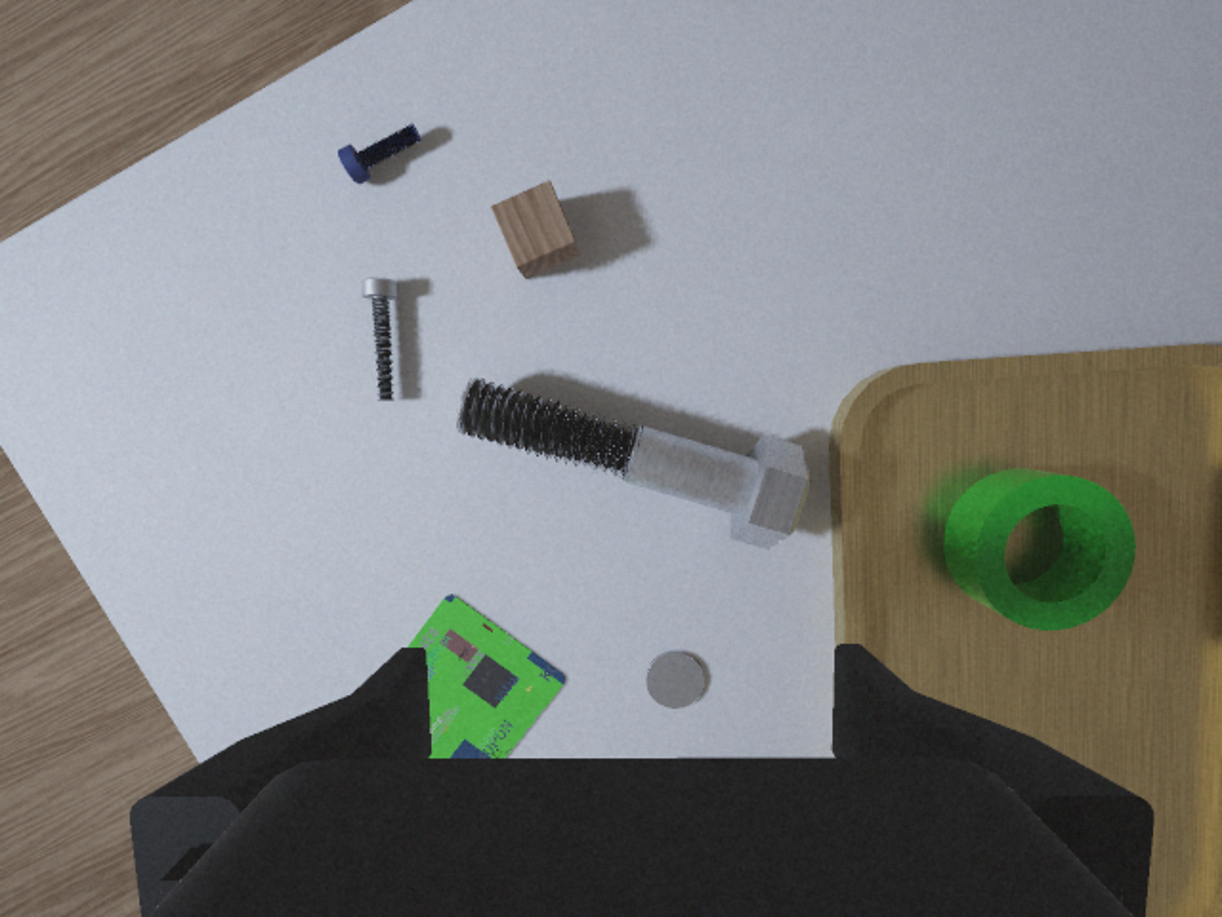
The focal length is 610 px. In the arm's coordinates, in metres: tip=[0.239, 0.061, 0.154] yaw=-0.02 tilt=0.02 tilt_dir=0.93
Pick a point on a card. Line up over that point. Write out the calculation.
Card: pixel (480, 682)
Going straight down, the gripper lands at: (624, 565)
Error right in the picture ≈ -0.053 m
Error up in the picture ≈ -0.043 m
Picture right, in the arm's axes = (cos(yaw), sin(yaw)) = (cos(-0.02), sin(-0.02)) = (1.000, -0.020)
Picture up, in the arm's axes = (-sin(yaw), cos(yaw)) = (0.020, 1.000)
Move = error right × picture right + error up × picture up = -0.053 × (1.000, -0.020) + (-0.043) × (0.020, 1.000) = (-0.054, -0.042) m
New position = tip + move = (0.239, 0.061) + (-0.054, -0.042) = (0.185, 0.019) m
Length of the move = √((-0.054)² + (-0.042)²) = 0.068 m
Lined up already (within 0.02 m)? 0.068 ≥ 0.02, so no
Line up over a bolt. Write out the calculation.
Bolt: pixel (652, 459)
Going straight down, the gripper lands at: (624, 565)
Error right in the picture ≈ 0.009 m
Error up in the picture ≈ 0.040 m
Picture right, in the arm's axes = (cos(yaw), sin(yaw)) = (cos(-0.02), sin(-0.02)) = (1.000, -0.020)
Picture up, in the arm's axes = (-sin(yaw), cos(yaw)) = (0.020, 1.000)
Move = error right × picture right + error up × picture up = 0.009 × (1.000, -0.020) + 0.040 × (0.020, 1.000) = (0.010, 0.040) m
New position = tip + move = (0.239, 0.061) + (0.010, 0.040) = (0.249, 0.101) m
Length of the move = √(0.010² + 0.040²) = 0.041 m
Lined up already (within 0.02 m)? 0.041 ≥ 0.02, so no
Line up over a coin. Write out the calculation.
Coin: pixel (674, 679)
Going straight down, the gripper lands at: (624, 565)
Error right in the picture ≈ 0.018 m
Error up in the picture ≈ -0.043 m
Picture right, in the arm's axes = (cos(yaw), sin(yaw)) = (cos(-0.02), sin(-0.02)) = (1.000, -0.020)
Picture up, in the arm's axes = (-sin(yaw), cos(yaw)) = (0.020, 1.000)
Move = error right × picture right + error up × picture up = 0.018 × (1.000, -0.020) + (-0.043) × (0.020, 1.000) = (0.017, -0.043) m
New position = tip + move = (0.239, 0.061) + (0.017, -0.043) = (0.256, 0.018) m
Length of the move = √(0.017² + (-0.043)²) = 0.046 m
Lined up already (within 0.02 m)? 0.046 ≥ 0.02, so no
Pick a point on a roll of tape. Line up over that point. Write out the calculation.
Roll of tape: pixel (1075, 566)
Going straight down, the gripper lands at: (624, 565)
Error right in the picture ≈ 0.152 m
Error up in the picture ≈ 0.001 m
Picture right, in the arm's axes = (cos(yaw), sin(yaw)) = (cos(-0.02), sin(-0.02)) = (1.000, -0.020)
Picture up, in the arm's axes = (-sin(yaw), cos(yaw)) = (0.020, 1.000)
Move = error right × picture right + error up × picture up = 0.152 × (1.000, -0.020) + 0.001 × (0.020, 1.000) = (0.152, -0.002) m
New position = tip + move = (0.239, 0.061) + (0.152, -0.002) = (0.391, 0.059) m
Length of the move = √(0.152² + (-0.002)²) = 0.152 m
Lined up already (within 0.02 m)? 0.152 ≥ 0.02, so no
